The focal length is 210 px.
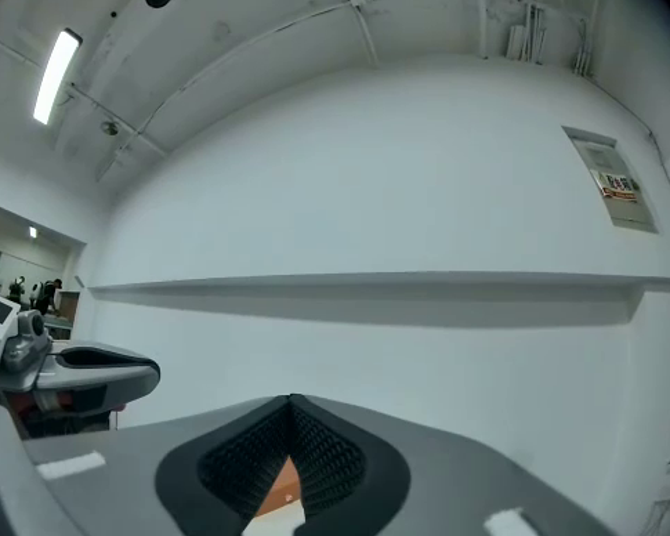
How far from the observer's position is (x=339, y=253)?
709 millimetres

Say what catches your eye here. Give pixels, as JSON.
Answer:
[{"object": "box", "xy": [278, 482]}]

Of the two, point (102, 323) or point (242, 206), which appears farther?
point (102, 323)

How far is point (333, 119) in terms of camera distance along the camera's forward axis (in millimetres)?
975

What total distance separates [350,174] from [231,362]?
1011 mm

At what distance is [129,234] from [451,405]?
271.5 centimetres

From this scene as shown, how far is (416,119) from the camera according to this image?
825 millimetres

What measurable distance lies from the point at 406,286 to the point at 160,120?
2.615 meters

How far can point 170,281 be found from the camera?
984 mm

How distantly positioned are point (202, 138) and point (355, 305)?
1938mm

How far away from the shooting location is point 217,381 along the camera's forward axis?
33.91 inches

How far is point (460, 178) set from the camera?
0.677 m

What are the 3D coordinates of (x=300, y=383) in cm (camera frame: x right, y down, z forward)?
(-12.8, 46.4, 75.2)

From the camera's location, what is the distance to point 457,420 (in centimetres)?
55.8

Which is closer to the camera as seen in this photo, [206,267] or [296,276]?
[296,276]

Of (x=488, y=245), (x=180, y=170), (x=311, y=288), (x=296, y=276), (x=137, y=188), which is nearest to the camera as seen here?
(x=488, y=245)

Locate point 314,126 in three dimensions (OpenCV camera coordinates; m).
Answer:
(-0.083, -0.743, 1.004)

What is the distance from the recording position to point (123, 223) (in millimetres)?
1675
